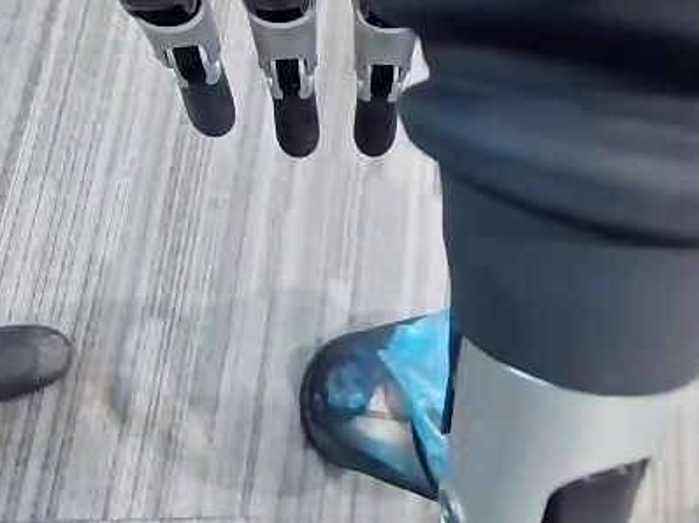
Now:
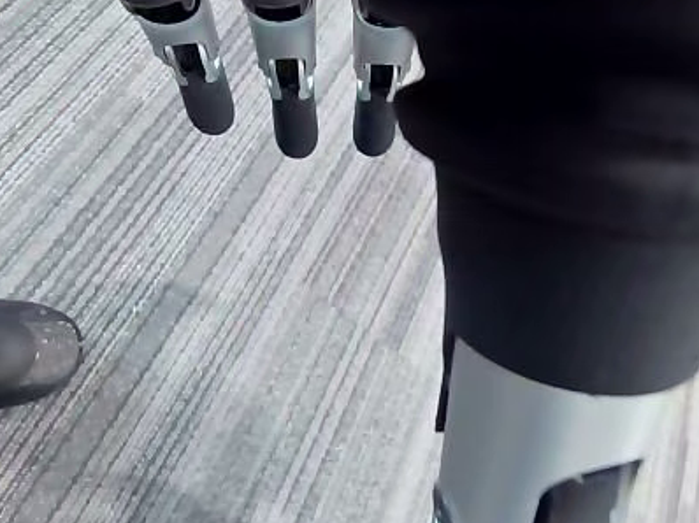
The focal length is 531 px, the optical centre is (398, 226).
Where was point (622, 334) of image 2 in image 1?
on the gripper
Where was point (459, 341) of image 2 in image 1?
on the gripper
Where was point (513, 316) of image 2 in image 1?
on the gripper
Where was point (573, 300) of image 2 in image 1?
on the gripper
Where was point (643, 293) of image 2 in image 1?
on the gripper
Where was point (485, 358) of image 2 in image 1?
on the gripper
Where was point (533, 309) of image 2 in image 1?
on the gripper
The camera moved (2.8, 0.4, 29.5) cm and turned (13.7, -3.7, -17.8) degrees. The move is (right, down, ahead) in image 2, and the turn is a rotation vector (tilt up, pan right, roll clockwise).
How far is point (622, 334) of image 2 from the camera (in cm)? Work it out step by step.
Match in image 1: it moves with the camera, so can't triangulate
Estimated depth ≈ 6.7 cm
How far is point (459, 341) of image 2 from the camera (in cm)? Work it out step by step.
Match in image 1: it moves with the camera, so can't triangulate
Estimated depth ≈ 7.9 cm
